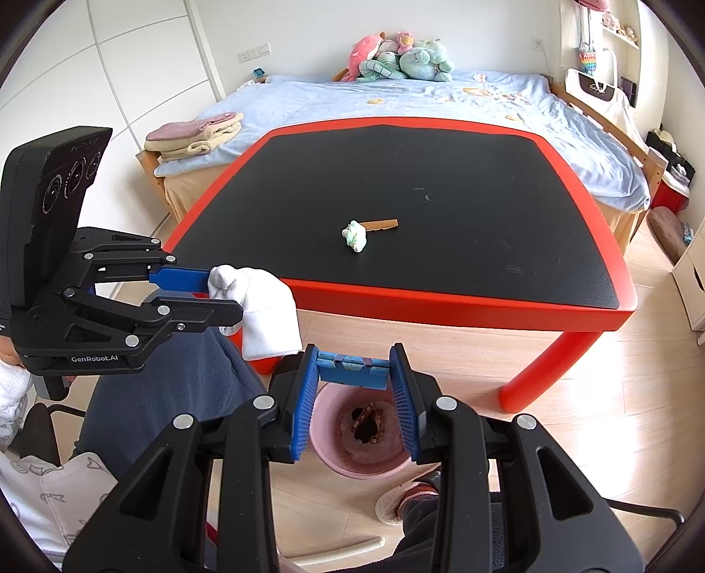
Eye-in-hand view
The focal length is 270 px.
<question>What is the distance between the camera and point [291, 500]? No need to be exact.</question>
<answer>50 centimeters.</answer>
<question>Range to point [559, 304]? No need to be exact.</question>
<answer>22 centimeters.</answer>
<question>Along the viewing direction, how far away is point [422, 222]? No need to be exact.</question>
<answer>32 centimeters.</answer>
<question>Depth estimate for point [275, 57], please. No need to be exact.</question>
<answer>131 centimeters.</answer>
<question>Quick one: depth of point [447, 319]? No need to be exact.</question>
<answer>27 centimeters.</answer>
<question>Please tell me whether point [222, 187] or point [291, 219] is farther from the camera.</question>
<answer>Point [222, 187].</answer>
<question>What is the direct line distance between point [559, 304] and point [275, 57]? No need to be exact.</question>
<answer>206 centimeters.</answer>
